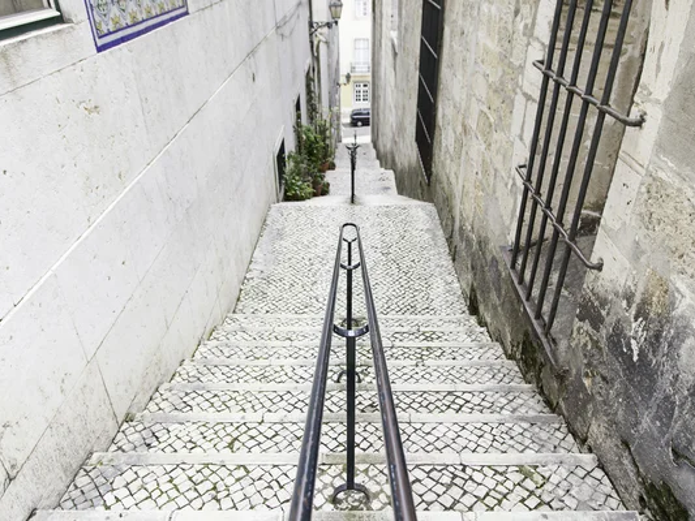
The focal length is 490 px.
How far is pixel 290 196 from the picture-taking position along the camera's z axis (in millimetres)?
7491

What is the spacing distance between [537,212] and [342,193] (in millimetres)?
6660

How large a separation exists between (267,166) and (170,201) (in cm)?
346

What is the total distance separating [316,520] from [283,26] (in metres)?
7.49

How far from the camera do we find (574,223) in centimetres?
191

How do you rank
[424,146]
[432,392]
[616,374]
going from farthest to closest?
[424,146] > [432,392] > [616,374]

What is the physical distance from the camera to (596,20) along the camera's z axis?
2.31 metres

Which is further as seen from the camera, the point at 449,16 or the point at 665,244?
the point at 449,16

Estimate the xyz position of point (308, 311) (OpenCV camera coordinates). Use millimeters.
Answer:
(-343, 454, 4283)

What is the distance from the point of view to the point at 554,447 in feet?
6.60

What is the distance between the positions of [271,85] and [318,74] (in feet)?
27.2

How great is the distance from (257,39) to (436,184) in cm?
270

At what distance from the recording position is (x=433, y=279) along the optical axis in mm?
4714

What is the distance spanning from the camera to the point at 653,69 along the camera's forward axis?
1503 mm

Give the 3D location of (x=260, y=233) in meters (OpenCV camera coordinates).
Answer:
(-1.03, -0.32, 5.76)

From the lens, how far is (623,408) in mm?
1684

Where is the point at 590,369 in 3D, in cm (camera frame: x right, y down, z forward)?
(97, 44, 193)

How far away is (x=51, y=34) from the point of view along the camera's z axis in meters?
1.72

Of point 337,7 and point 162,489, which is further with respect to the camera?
point 337,7

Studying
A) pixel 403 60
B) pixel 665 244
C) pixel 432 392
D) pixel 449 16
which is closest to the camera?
pixel 665 244

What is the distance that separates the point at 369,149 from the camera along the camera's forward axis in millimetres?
19067

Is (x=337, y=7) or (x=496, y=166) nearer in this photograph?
(x=496, y=166)

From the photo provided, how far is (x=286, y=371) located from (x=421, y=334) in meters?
1.16
